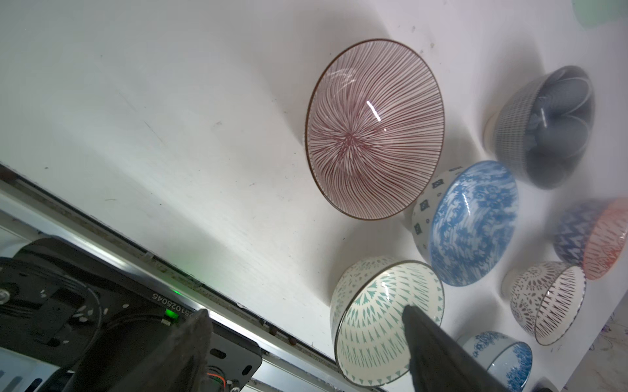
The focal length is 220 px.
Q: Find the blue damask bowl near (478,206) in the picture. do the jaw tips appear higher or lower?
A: lower
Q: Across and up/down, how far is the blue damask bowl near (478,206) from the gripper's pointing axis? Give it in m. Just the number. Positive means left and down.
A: -0.190, 0.036
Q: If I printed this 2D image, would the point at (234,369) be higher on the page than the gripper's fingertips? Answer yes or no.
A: no
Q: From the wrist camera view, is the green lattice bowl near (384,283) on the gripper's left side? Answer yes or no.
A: no
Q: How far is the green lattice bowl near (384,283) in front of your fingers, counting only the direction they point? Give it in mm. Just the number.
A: 114
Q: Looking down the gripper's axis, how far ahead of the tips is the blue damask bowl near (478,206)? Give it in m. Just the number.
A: 0.153
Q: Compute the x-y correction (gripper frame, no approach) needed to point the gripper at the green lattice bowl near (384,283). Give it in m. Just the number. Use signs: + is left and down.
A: -0.083, 0.107
